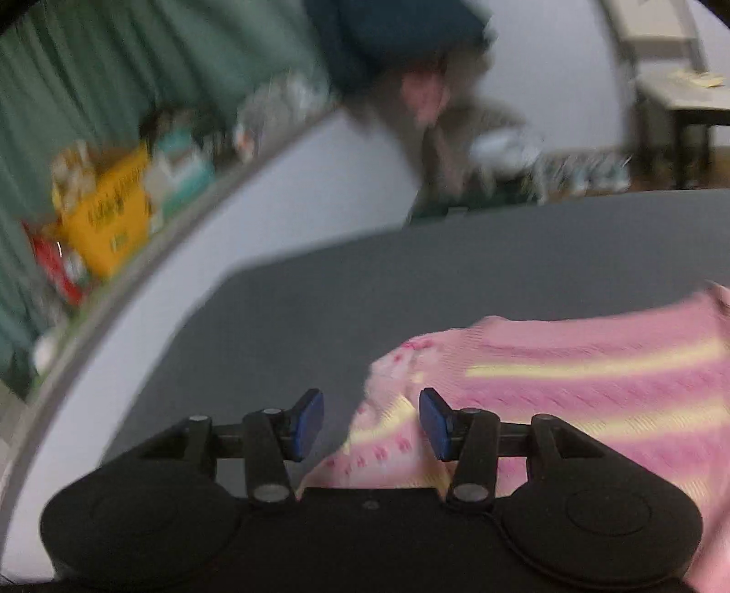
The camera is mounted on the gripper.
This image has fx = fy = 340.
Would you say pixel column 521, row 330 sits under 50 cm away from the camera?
yep
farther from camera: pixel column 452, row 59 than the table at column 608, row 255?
yep
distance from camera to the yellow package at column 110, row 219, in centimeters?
about 69 cm
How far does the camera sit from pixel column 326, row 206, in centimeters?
about 96 cm
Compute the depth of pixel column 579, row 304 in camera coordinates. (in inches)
about 8 in
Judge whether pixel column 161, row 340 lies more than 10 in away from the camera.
yep
